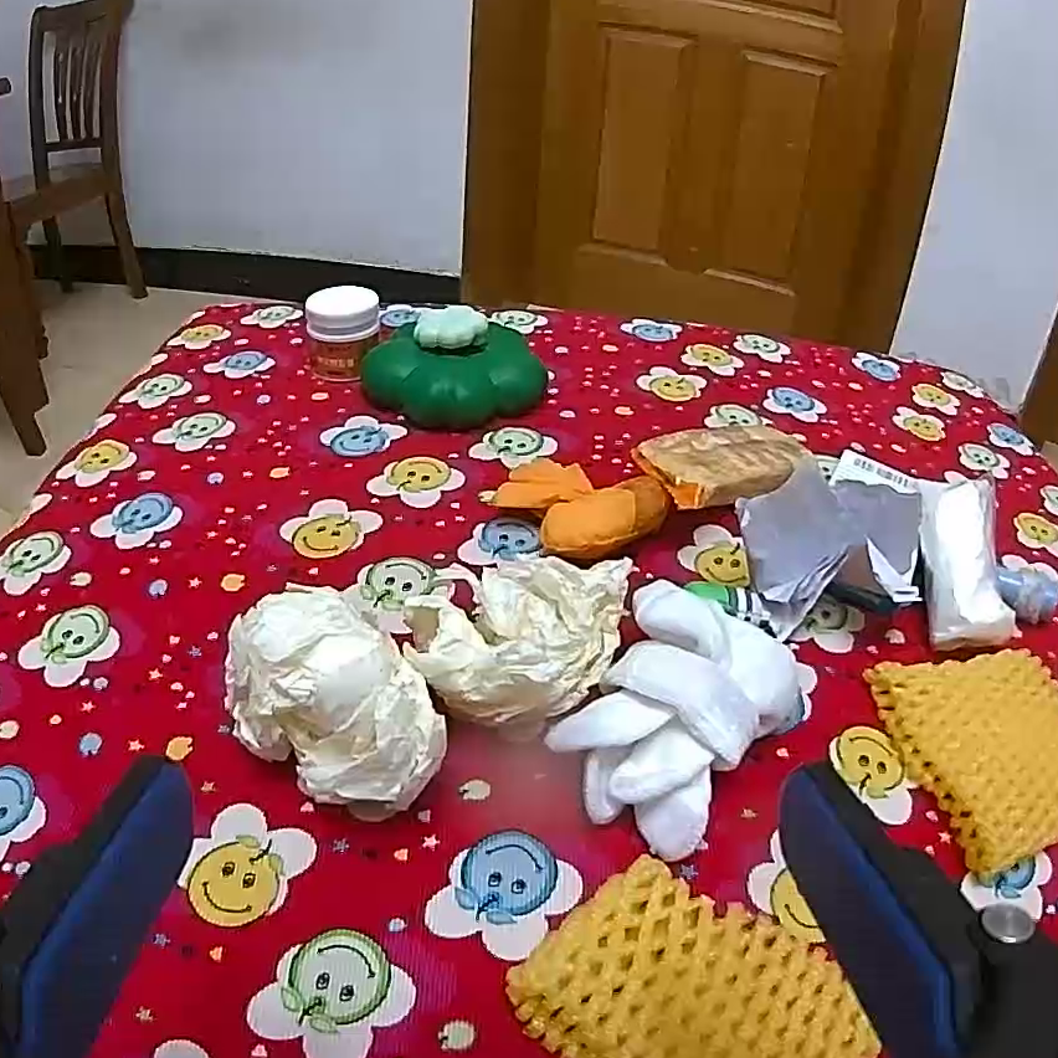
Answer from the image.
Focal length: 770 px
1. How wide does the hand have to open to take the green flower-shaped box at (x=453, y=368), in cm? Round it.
9 centimetres.
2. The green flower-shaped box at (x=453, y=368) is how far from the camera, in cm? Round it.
37 centimetres.
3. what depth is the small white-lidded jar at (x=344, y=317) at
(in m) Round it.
0.38 metres.
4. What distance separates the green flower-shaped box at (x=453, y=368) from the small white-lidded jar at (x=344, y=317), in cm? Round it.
7 centimetres.
